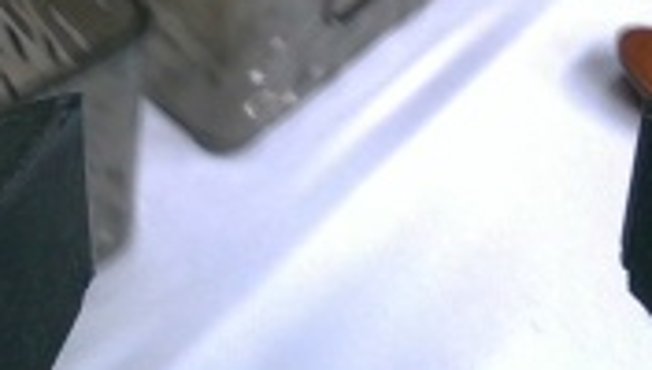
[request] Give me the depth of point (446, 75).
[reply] The camera sees point (446, 75) at a depth of 26.6 cm.
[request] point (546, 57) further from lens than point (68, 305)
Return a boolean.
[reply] true
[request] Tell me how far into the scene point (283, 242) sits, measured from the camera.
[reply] Point (283, 242) is at a depth of 21.9 cm.
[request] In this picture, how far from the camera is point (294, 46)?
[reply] From the viewpoint of this photo, point (294, 46) is 21.5 cm away.
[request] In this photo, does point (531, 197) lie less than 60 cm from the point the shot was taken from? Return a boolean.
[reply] true
